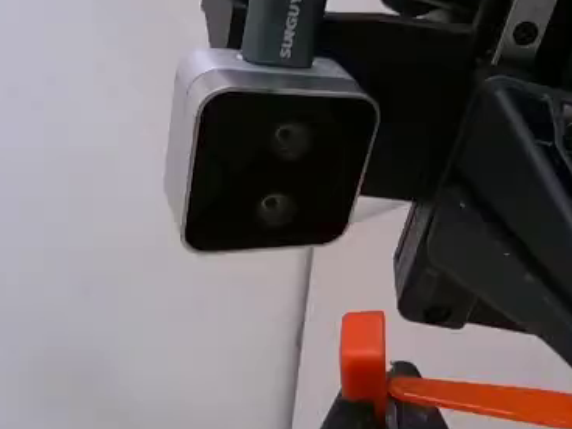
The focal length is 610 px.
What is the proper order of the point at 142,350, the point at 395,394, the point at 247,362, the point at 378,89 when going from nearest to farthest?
the point at 395,394 → the point at 378,89 → the point at 142,350 → the point at 247,362

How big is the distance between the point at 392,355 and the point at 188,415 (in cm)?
26.3

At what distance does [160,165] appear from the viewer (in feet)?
2.38

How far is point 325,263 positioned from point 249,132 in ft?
2.84

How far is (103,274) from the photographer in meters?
0.57

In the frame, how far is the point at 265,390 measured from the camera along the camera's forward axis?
0.75 m

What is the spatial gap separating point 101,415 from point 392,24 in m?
0.45

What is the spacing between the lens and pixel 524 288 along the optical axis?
0.11 meters

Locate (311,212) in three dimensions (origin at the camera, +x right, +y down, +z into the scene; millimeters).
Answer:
(7, -1, 149)

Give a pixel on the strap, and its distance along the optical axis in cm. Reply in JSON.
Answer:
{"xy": [554, 408], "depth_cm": 7.8}

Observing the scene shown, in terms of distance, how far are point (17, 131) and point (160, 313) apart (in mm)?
211

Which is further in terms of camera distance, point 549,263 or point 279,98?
point 279,98

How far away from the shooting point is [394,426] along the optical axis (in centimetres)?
7.4

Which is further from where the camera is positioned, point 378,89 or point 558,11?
point 378,89

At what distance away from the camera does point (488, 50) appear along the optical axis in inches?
5.52

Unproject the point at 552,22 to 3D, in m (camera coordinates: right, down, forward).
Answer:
(0.061, -0.044, 0.131)

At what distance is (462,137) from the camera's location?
0.429ft

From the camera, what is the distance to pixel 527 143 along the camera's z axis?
0.11m
